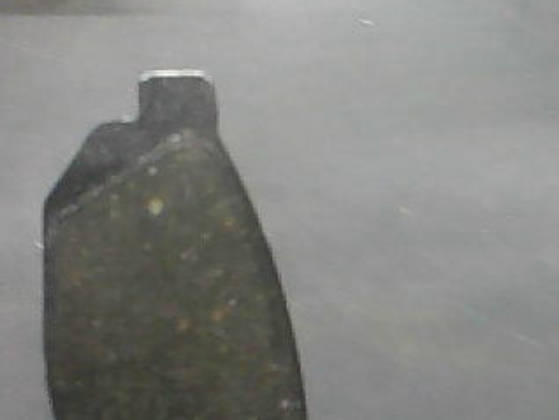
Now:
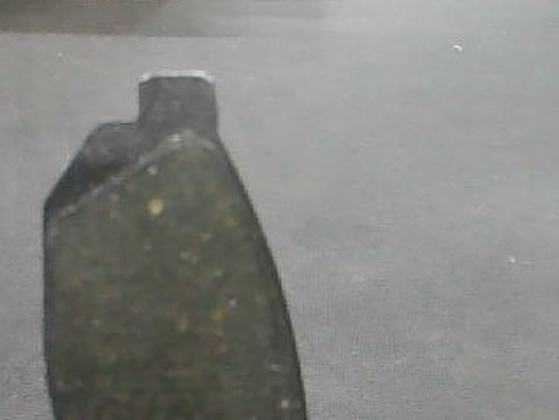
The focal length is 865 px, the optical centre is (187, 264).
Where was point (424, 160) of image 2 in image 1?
[330, 125]
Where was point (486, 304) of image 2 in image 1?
[380, 251]
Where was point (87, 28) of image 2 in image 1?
[9, 9]
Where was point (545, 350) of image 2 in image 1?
[432, 289]
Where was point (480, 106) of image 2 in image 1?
[386, 75]
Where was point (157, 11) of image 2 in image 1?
out of view
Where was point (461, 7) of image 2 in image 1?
out of view
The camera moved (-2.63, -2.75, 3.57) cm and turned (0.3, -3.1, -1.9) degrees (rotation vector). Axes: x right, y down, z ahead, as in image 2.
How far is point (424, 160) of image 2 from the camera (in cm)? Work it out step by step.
Same point in image 1: (330, 125)
Lens distortion: small
Without the rotation = (330, 125) rotated by (-0.3, 3.1, 1.9) degrees = (383, 134)
Shift in x = 383 - 424 = -41 px
Pixels from centre = 383 - 187 = 196 px
Depth = (focal length * move right - pixels from centre * move ahead) / shift = (865 * (-2.63) - 196 * 3.57) / (-41) = (-2274.95 - 699.72) / (-41) = -2974.67 / (-41) = 72.6 cm
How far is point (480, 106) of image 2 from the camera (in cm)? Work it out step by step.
Same point in image 1: (386, 75)
Lens distortion: small
Without the rotation = (386, 75) rotated by (-0.3, 3.1, 1.9) degrees = (442, 85)
Shift in x = 442 - 480 = -38 px
Pixels from centre = 442 - 187 = 255 px
Depth = (focal length * move right - pixels from centre * move ahead) / shift = (865 * (-2.63) - 255 * 3.57) / (-38) = (-2274.95 - 910.35) / (-38) = -3185.3 / (-38) = 83.8 cm
